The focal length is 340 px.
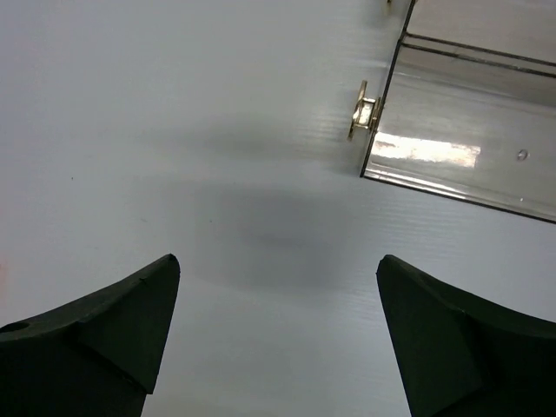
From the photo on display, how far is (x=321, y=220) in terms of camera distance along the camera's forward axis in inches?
10.81

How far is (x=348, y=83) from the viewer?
0.831 feet

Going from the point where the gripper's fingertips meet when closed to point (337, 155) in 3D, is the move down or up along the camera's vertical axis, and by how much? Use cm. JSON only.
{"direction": "up", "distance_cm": 6.6}

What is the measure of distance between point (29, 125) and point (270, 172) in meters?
0.23

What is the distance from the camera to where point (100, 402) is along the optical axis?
0.274 ft

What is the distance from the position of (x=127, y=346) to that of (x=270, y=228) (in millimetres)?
190

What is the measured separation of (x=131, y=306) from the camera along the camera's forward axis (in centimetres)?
10.1

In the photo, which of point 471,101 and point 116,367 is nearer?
point 116,367

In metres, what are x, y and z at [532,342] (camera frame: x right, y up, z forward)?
(0.042, -0.022, 0.058)

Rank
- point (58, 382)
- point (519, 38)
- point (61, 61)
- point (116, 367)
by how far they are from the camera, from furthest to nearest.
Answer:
point (61, 61)
point (519, 38)
point (116, 367)
point (58, 382)

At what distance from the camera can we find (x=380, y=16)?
0.24 meters

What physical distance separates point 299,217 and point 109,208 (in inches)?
6.75

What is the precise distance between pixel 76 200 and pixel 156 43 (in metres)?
0.16

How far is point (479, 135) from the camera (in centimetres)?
24.4

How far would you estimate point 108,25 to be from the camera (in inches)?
10.90

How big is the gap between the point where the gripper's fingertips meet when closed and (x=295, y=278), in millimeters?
142

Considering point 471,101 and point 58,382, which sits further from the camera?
point 471,101

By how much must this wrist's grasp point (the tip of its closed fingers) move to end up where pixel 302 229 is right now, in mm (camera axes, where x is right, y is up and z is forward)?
(18, 8, 130)

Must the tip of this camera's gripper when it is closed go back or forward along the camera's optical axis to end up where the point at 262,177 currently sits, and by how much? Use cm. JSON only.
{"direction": "forward", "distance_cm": 12.8}

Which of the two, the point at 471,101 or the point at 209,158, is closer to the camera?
the point at 471,101

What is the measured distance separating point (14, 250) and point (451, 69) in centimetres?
41.8

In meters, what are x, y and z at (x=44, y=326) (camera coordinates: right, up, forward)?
(-0.053, -0.025, 0.074)

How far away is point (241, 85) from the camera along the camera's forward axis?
267mm

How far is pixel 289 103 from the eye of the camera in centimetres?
26.3

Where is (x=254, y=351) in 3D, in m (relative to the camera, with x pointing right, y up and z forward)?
(-0.027, -0.124, 0.305)

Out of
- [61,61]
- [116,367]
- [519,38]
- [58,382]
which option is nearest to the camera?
[58,382]

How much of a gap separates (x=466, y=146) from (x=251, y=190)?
0.17m
